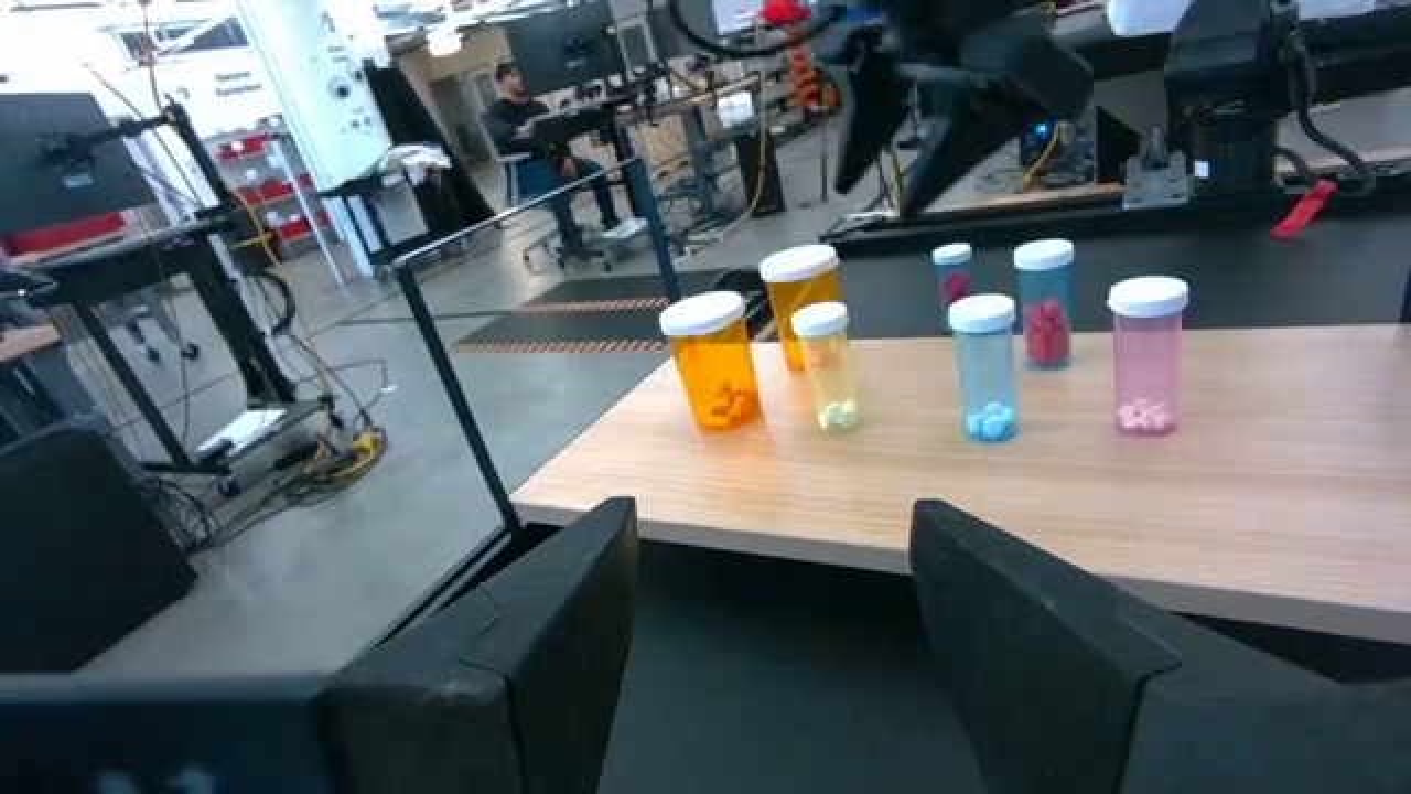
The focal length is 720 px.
depth reading for the amber-orange white-capped medicine bottle seen at (715,360) (mm): 381
the amber-orange white-capped medicine bottle seen at (715,360) real-world length (mm): 75
the amber-orange white-capped medicine bottle seen at (715,360) est. width (mm): 43
Distance (the amber-orange white-capped medicine bottle seen at (715,360), the light-wood shelf board seen at (1235,475)) (mm): 231
